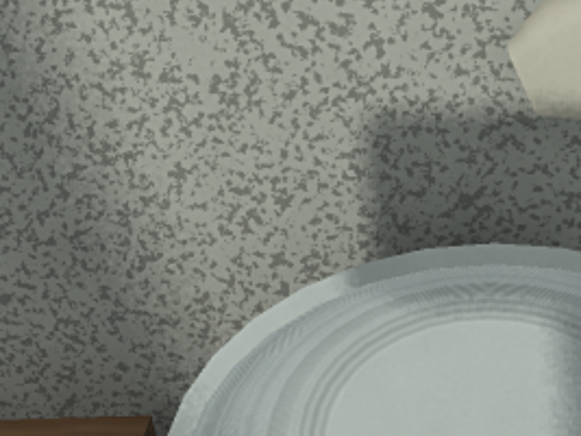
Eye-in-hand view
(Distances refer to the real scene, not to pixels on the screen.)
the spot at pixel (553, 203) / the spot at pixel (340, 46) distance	4 centimeters
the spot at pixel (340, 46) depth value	13 centimeters
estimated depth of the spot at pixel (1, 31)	14 centimeters
